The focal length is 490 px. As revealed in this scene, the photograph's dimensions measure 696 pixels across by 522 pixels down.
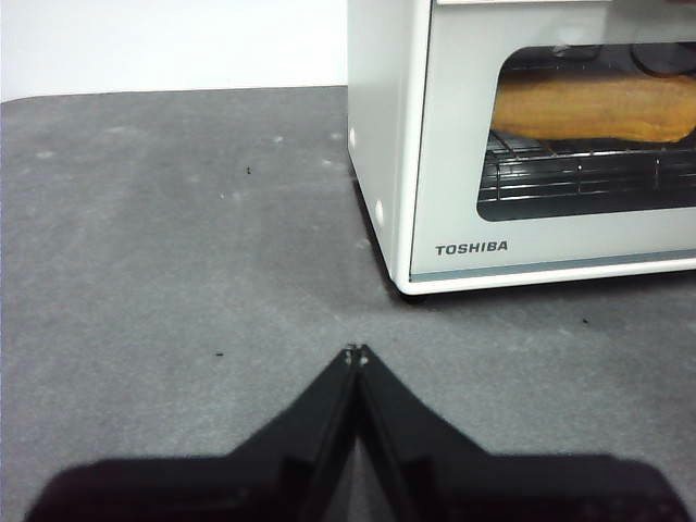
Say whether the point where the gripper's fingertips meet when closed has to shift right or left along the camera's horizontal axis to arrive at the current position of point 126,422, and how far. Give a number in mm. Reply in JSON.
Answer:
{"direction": "left", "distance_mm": 112}

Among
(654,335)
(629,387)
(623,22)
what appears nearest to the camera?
(623,22)

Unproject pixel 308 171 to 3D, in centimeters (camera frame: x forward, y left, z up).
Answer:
(46.8, 4.5, 8.6)

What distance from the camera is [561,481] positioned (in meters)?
0.053

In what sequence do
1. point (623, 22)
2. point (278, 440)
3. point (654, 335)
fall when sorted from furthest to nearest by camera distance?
point (654, 335), point (623, 22), point (278, 440)

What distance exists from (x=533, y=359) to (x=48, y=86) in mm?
695

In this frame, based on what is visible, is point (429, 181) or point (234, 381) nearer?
point (429, 181)

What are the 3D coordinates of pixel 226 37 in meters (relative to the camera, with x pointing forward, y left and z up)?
(0.646, 0.168, 0.292)

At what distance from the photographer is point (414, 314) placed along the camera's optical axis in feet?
0.990

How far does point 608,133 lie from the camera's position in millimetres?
257

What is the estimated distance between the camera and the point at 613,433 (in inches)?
9.22

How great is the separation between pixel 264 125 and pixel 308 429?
525 millimetres

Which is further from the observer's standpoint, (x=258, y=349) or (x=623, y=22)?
(x=258, y=349)

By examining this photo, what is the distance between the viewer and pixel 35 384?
0.852 feet

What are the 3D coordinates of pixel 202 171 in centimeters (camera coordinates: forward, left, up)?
(46.9, 14.5, 8.6)

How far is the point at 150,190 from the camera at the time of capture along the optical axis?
0.435 meters

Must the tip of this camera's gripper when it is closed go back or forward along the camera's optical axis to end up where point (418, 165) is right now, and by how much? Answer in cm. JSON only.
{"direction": "forward", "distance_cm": 11.3}

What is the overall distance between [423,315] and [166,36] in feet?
1.787

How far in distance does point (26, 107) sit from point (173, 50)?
0.196 metres

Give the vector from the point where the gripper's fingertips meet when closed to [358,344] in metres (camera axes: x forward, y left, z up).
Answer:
(0.159, 0.000, -0.018)

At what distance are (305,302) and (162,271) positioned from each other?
10.6 cm

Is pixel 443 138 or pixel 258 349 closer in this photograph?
pixel 443 138

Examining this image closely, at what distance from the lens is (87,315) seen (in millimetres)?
303

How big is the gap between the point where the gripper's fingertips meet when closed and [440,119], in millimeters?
141

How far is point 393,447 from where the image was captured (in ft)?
0.263

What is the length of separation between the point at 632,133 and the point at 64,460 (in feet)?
1.045

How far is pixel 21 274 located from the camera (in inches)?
13.25
